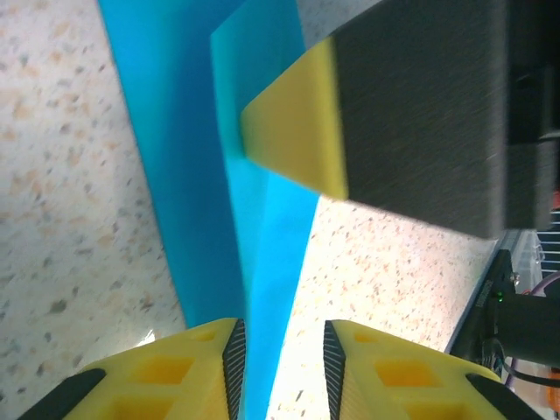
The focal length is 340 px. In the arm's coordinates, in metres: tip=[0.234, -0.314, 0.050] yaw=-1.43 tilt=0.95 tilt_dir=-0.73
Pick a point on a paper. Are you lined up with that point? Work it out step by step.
Paper: pixel (192, 175)
Where the gripper would land if lowered straight down: (208, 313)
Gap right in the image ≈ -0.007 m
Gap up in the image ≈ 0.048 m
Image right, in the arm's axes = (cos(yaw), sin(yaw)) = (cos(-1.43), sin(-1.43)) = (0.140, -0.990)
Image up, in the arm's axes = (-sin(yaw), cos(yaw)) = (0.990, 0.140)
Move = gap right × image right + gap up × image up = -0.007 × (0.140, -0.990) + 0.048 × (0.990, 0.140) = (0.047, 0.014) m
New position = tip + move = (0.234, -0.314) + (0.047, 0.014) = (0.281, -0.300) m
Length of the move = √(0.047² + 0.014²) = 0.049 m
Lined up (within 0.02 m)? 0.049 ≥ 0.02, so no
